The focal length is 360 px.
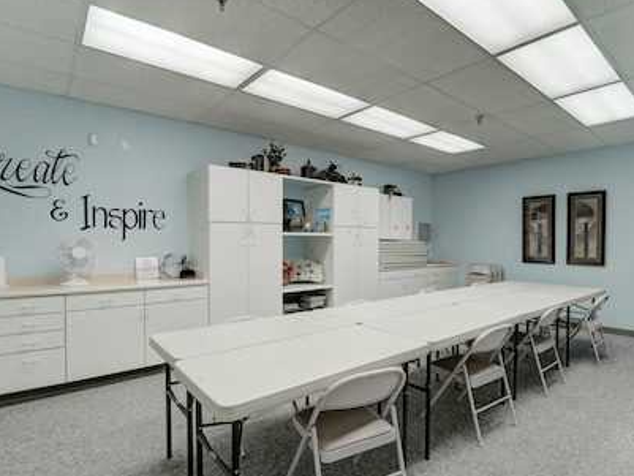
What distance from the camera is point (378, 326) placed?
238 centimetres

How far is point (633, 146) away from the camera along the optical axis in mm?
4641

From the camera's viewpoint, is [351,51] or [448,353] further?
[448,353]

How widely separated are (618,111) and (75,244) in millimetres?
5682

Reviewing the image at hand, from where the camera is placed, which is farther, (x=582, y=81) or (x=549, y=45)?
(x=582, y=81)

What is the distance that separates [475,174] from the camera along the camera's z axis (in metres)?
6.45

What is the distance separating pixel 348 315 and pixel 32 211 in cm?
312

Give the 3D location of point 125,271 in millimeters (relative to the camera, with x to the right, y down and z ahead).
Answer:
(-2022, 363, 3939)

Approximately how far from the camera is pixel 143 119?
13.3ft

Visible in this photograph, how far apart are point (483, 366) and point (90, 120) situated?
4284mm

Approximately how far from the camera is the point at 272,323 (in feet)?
8.12

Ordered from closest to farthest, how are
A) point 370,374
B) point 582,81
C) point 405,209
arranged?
point 370,374 < point 582,81 < point 405,209

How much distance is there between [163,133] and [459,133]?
3590 mm

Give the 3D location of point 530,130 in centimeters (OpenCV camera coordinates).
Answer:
(266, -132, 425)

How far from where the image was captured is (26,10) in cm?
229

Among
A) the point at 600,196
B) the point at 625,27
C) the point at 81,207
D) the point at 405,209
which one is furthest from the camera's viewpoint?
the point at 405,209

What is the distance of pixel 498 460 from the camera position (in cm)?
208

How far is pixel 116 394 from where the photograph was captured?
316 centimetres

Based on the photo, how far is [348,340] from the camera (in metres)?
2.05

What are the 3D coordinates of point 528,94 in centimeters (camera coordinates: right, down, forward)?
(201, -135, 324)

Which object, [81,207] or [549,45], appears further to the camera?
[81,207]

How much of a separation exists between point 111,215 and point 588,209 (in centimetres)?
631

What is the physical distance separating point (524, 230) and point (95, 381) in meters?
6.14
